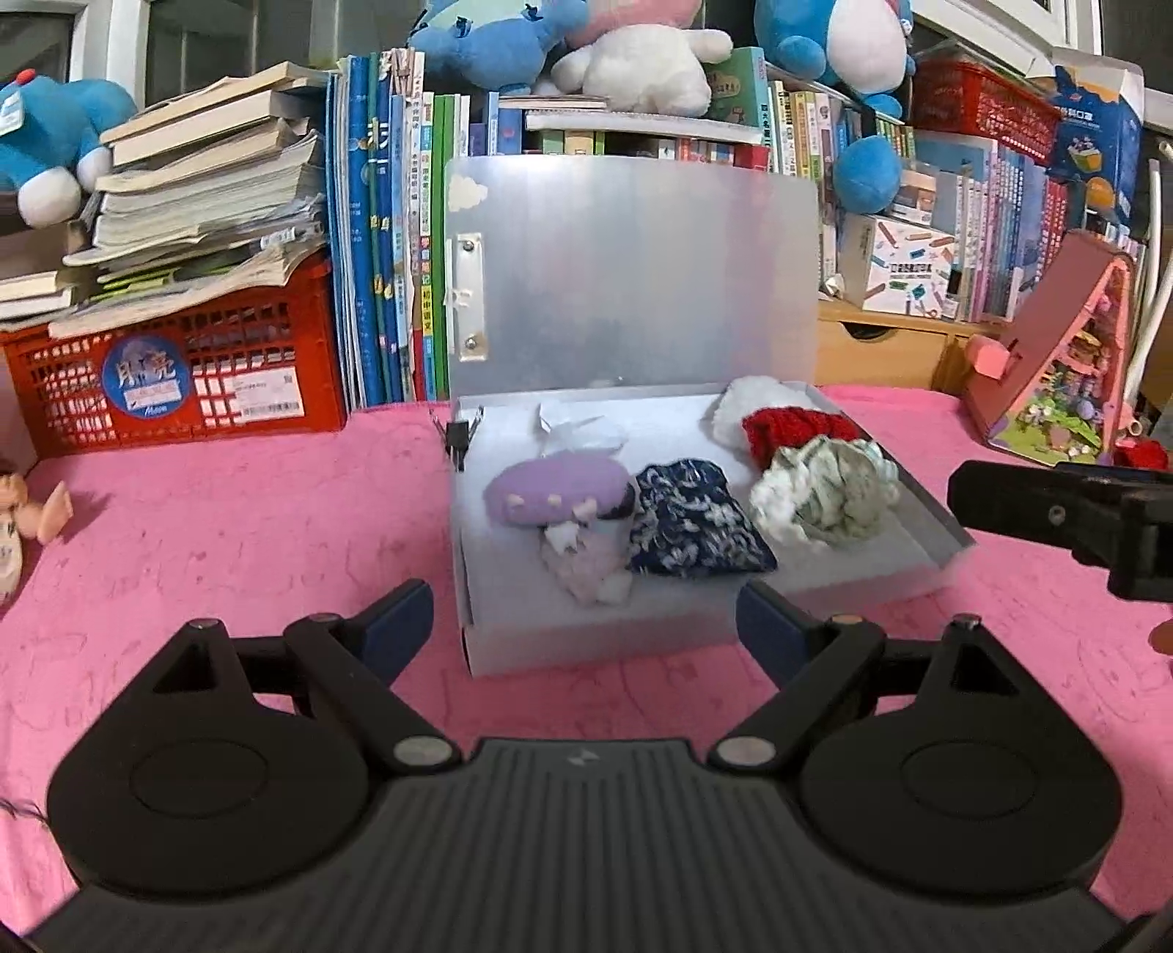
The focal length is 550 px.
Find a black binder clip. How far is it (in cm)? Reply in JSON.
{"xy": [458, 435], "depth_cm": 35.5}
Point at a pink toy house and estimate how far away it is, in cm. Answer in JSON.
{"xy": [1045, 388], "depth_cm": 40.9}
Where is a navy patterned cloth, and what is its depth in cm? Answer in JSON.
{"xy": [690, 531], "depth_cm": 28.2}
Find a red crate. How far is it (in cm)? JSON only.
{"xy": [242, 329], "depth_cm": 36.2}
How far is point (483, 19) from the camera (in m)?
0.353
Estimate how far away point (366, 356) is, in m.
0.424
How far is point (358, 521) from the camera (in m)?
0.325
